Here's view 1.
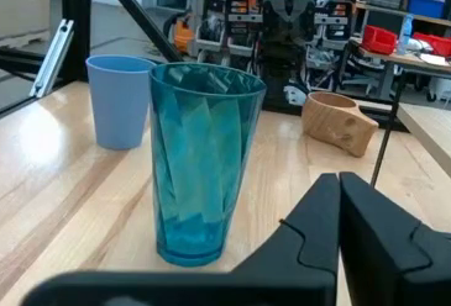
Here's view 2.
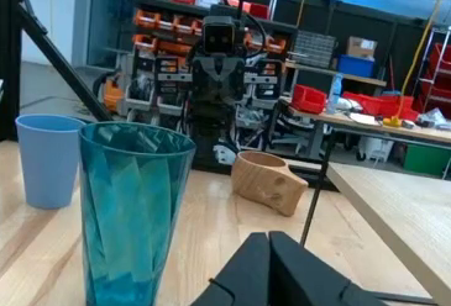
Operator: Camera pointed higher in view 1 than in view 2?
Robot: No
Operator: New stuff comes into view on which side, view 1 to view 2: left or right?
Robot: Right
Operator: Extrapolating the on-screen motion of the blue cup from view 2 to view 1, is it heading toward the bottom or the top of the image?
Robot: The top
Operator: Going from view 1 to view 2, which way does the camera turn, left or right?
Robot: Right
